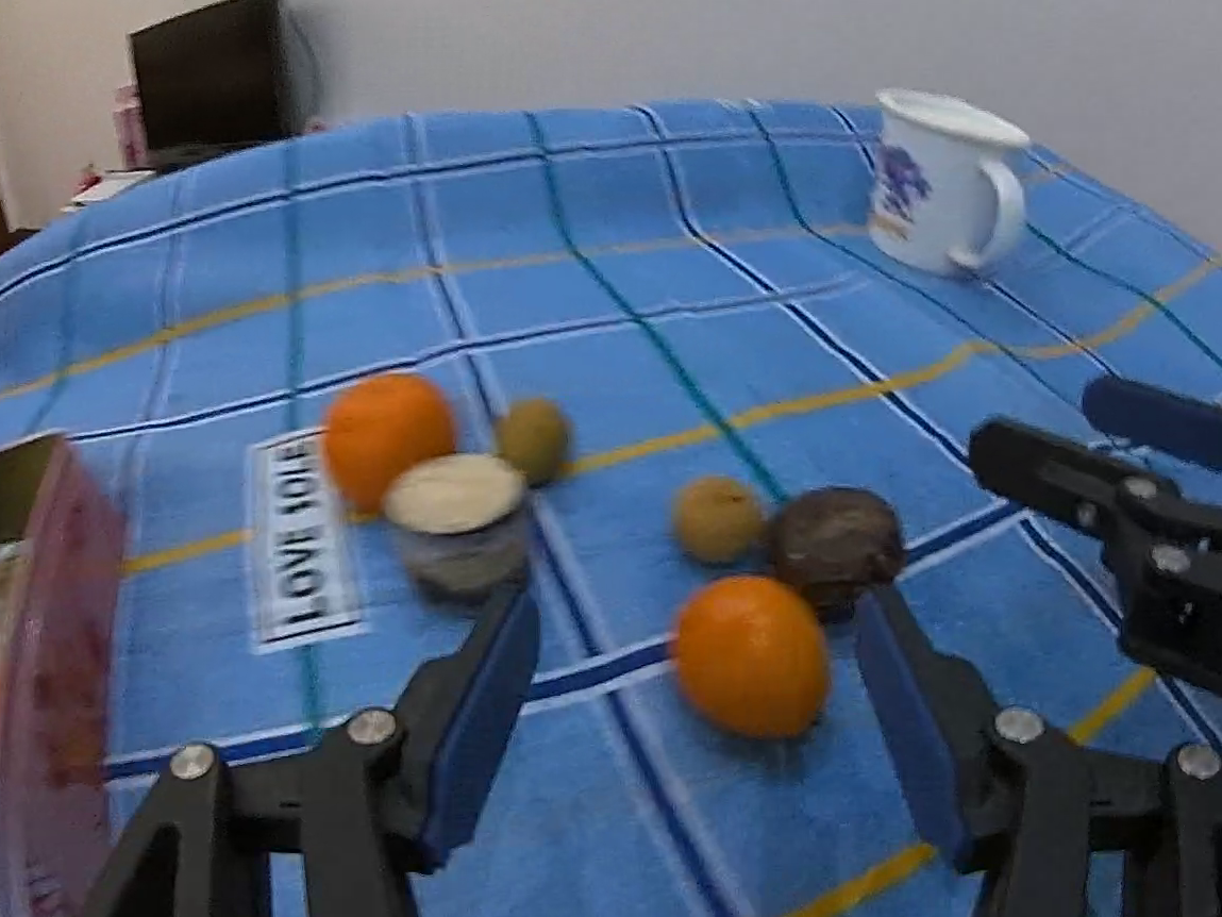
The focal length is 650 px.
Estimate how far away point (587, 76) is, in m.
1.248
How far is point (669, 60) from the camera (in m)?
1.188
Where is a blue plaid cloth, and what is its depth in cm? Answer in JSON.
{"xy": [717, 304], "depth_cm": 31.0}
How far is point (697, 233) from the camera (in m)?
0.379
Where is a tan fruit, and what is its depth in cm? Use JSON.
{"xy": [717, 518], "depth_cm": 18.4}
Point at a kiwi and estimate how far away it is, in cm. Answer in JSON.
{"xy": [531, 439], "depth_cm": 20.3}
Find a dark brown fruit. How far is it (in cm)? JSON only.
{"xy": [835, 546], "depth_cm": 17.3}
